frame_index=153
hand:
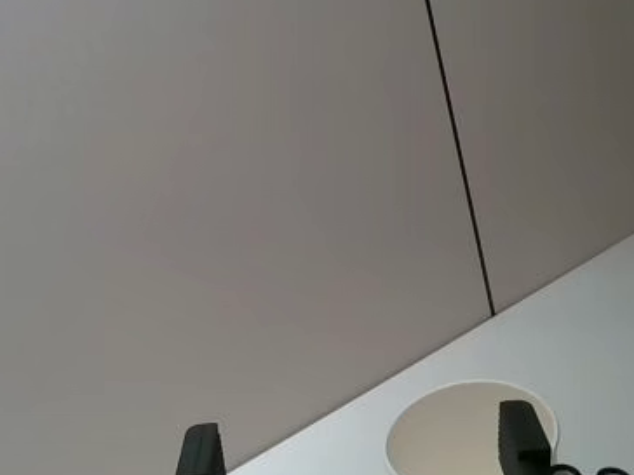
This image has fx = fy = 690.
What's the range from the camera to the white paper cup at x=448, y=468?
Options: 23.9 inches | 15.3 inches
15.3 inches
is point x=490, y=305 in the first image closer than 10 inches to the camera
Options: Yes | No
No
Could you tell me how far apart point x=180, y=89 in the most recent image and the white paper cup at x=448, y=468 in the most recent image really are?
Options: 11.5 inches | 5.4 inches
11.5 inches
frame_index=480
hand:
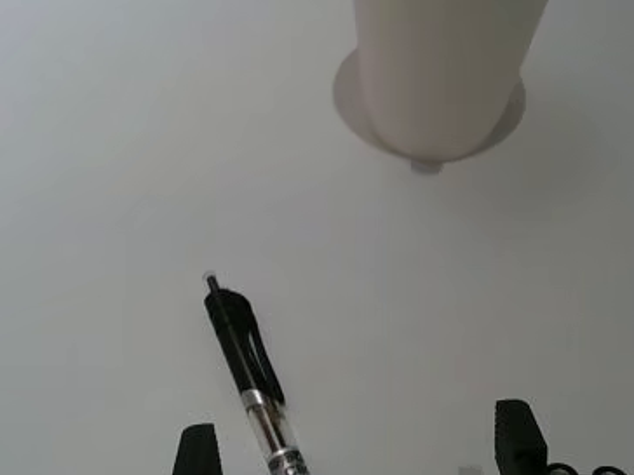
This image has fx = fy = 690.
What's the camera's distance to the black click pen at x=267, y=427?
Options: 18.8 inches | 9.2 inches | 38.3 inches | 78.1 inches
9.2 inches
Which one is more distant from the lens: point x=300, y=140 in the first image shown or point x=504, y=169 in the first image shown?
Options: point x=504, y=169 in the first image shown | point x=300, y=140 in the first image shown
point x=504, y=169 in the first image shown
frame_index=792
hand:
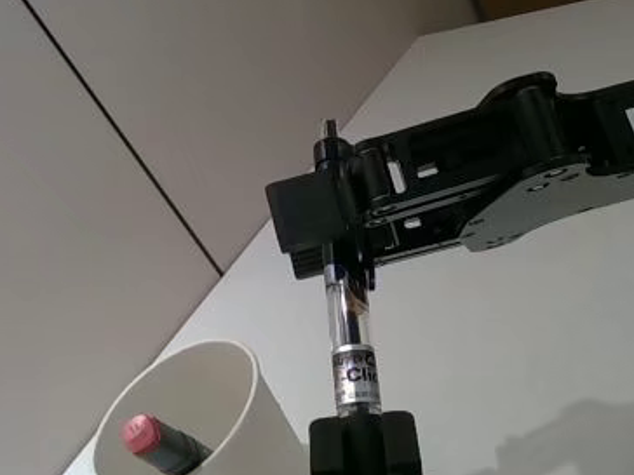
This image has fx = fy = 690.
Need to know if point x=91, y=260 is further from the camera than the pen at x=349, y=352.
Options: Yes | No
Yes
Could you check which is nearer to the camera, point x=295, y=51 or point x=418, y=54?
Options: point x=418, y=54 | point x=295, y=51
point x=295, y=51
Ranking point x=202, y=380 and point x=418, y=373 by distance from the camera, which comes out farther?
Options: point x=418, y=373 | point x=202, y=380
point x=418, y=373
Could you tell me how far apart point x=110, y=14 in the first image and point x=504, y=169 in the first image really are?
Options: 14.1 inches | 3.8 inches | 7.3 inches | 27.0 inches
14.1 inches
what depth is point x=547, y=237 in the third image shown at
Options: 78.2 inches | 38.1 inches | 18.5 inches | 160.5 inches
18.5 inches
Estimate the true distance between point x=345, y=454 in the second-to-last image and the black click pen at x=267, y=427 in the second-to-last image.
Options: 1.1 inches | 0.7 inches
1.1 inches
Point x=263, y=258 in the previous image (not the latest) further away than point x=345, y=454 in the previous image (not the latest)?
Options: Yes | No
Yes
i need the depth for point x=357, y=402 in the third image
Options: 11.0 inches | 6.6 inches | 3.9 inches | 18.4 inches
6.6 inches
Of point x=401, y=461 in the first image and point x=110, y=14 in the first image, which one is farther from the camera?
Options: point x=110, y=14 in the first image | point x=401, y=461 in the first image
point x=110, y=14 in the first image
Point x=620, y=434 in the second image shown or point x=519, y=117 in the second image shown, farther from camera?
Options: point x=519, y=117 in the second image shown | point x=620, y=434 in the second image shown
point x=519, y=117 in the second image shown
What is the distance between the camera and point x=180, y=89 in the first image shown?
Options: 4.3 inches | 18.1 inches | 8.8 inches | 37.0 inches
18.1 inches
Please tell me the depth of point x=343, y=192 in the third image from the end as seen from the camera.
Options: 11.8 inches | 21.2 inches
21.2 inches
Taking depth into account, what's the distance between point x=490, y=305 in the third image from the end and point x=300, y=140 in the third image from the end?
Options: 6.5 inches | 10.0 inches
10.0 inches
